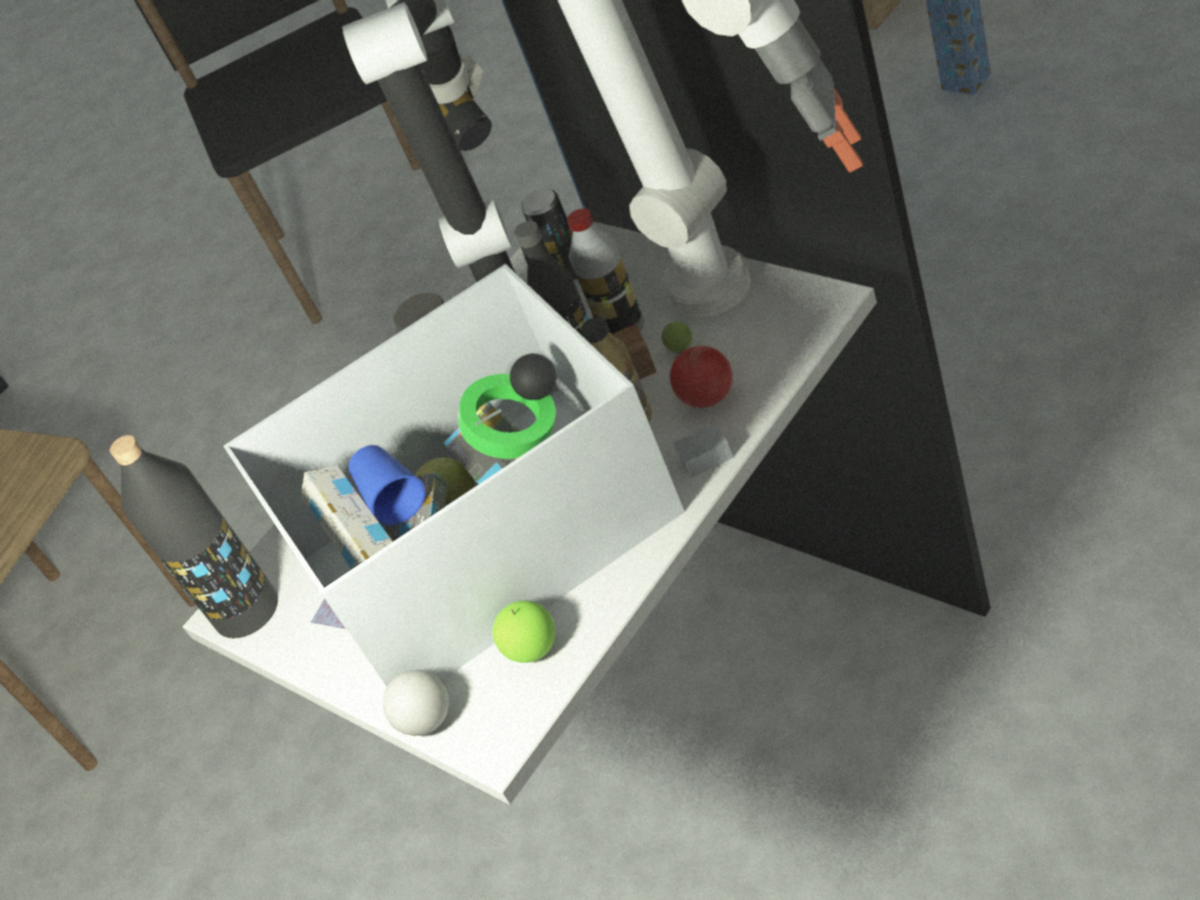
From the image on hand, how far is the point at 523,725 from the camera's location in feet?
5.876

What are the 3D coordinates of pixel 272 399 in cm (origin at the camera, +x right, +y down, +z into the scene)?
(-72.2, -11.1, 360.5)

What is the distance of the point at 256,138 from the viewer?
3.463m

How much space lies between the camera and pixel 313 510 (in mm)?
1903

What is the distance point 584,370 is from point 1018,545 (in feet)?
3.699

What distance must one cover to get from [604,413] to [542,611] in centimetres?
23.5

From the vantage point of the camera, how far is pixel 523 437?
6.316ft

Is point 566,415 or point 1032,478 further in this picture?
point 1032,478

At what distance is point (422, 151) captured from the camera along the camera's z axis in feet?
6.458

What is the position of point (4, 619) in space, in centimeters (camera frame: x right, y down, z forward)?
(-123.2, 35.1, 338.3)

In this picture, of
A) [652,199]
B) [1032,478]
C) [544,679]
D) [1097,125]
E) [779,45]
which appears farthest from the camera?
[1097,125]

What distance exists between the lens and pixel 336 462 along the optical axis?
2.006 meters

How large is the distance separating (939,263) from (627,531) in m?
1.586

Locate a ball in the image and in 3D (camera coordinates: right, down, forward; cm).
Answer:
(415, 703), at (-20.0, 27.5, 177.4)

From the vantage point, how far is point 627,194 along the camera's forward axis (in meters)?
2.385

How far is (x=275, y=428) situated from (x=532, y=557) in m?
0.353

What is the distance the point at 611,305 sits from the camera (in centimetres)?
211.6

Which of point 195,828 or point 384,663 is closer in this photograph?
point 384,663
